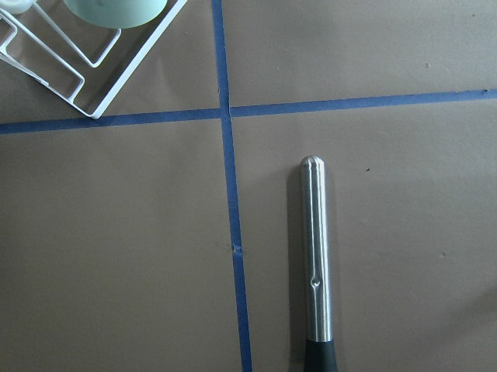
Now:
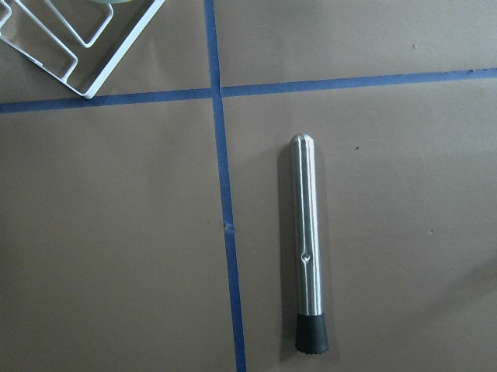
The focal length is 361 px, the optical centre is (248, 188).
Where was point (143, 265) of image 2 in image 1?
[150, 288]
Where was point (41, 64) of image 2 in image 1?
[47, 84]
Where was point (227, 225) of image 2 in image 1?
[236, 247]
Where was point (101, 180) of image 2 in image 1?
[107, 202]
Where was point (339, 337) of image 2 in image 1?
[348, 362]
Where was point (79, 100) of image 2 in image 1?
[86, 120]
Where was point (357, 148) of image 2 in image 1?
[368, 170]
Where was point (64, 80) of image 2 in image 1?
[70, 100]
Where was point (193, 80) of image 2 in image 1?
[202, 100]
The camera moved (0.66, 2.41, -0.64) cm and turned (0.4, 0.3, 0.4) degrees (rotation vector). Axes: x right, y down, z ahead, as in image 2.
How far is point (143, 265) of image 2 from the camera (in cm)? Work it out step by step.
In image 1: (150, 288)
Lens distortion: small
Corrected for the turn = (150, 288) rotated by (-0.4, -0.3, -0.4) degrees = (148, 292)
Parallax in y = 292 - 265 = 27 px
Pixels from centre = 292 - 188 = 104 px
Depth = (focal length * move down - pixels from centre * move ahead) / parallax = (361 * 2.41 - 104 * (-0.64)) / 27 = (870.01 - (-66.56)) / 27 = 936.57 / 27 = 34.7 cm
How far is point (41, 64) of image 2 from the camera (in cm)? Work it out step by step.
In image 1: (47, 84)
Lens distortion: small
Corrected for the turn = (47, 84) rotated by (-0.4, -0.3, -0.4) degrees = (44, 88)
Parallax in y = 88 - 64 = 24 px
Pixels from centre = 88 - 188 = -100 px
Depth = (focal length * move down - pixels from centre * move ahead) / parallax = (361 * 2.41 - (-100) * (-0.64)) / 24 = (870.01 - 64) / 24 = 806.01 / 24 = 33.6 cm
